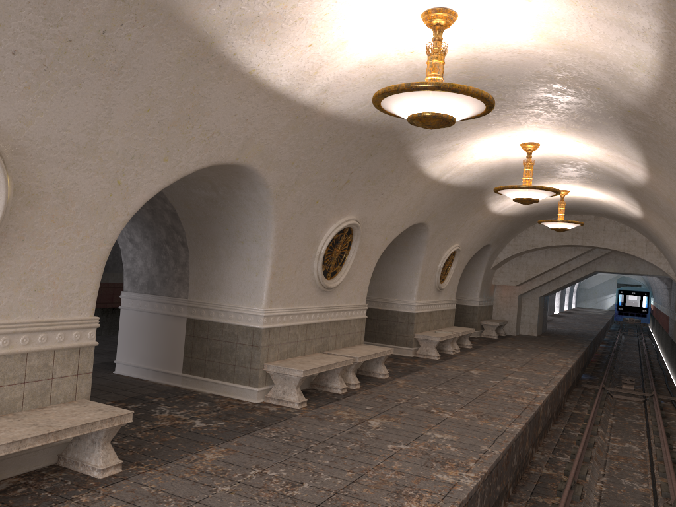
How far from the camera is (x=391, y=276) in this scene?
13294 millimetres

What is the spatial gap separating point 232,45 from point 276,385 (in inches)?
178

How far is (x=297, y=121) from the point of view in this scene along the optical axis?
624 centimetres

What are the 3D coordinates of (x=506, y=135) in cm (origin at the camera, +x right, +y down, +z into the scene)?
(250, -175, 867)

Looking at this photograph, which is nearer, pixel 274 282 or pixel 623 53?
pixel 623 53

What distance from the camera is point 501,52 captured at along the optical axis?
18.2 ft

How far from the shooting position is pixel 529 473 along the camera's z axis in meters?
8.85

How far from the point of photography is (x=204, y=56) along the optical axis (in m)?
4.70

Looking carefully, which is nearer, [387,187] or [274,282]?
[274,282]

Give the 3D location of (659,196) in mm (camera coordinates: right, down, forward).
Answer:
(5084, -904, 9267)

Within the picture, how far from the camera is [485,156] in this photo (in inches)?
384

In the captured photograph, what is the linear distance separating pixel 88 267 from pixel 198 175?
2216mm

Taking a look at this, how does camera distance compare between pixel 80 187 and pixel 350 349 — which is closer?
pixel 80 187

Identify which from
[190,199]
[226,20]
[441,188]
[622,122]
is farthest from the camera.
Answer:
[441,188]

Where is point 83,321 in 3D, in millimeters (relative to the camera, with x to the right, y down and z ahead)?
(-2236, 595, 5145)

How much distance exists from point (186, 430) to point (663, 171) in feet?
21.6

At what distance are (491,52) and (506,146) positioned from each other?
392 centimetres

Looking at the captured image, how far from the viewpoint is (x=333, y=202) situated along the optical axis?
8234mm

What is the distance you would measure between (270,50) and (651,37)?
2903 millimetres

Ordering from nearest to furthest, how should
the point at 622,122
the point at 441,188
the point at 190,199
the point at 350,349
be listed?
the point at 622,122 → the point at 190,199 → the point at 350,349 → the point at 441,188

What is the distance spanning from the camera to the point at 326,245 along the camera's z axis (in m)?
8.59

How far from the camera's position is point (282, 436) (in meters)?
6.27

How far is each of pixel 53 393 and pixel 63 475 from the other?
67 centimetres
